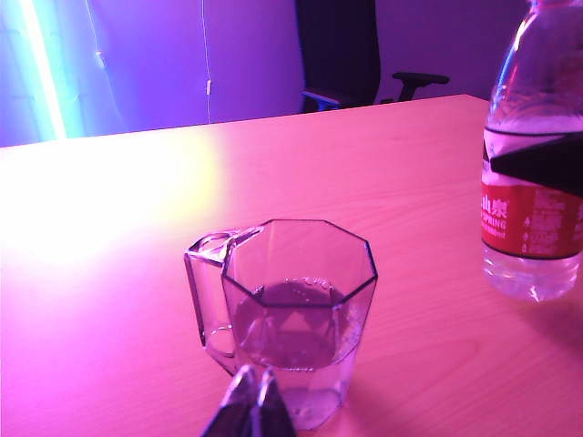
You're trying to reach the bottle. Move left or right?
A. right
B. left
A
Given the gripper's current pointing direction, how far ahead of the fingertips is the bottle?
A. 3.4 in
B. 7.0 in
B
Is the gripper pointing at the mug tightly enough, meaning within 1 in?
A. No
B. Yes
A
Teleop check — nudging the hand 4.5 in forward, would it still be short of the mug?
A. No
B. Yes
A
